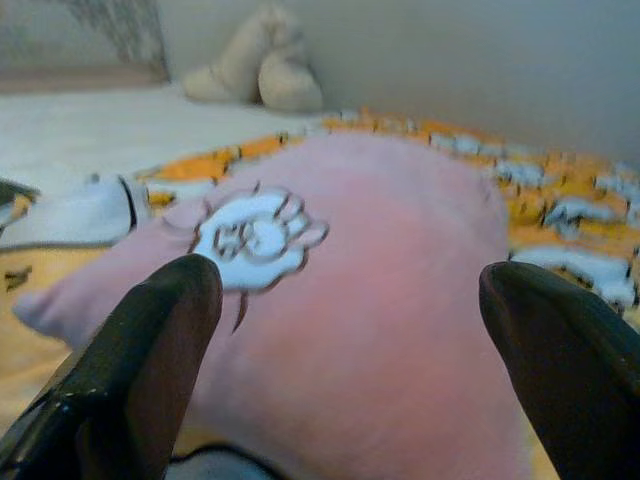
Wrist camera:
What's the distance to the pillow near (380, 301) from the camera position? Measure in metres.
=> 0.184 metres
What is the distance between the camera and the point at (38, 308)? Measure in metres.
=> 0.194 metres
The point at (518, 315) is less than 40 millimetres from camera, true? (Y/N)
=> N
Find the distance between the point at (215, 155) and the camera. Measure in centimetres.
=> 74.7 centimetres
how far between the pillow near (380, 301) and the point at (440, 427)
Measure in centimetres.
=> 5.6 centimetres
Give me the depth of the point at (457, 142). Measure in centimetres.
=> 111.2 centimetres
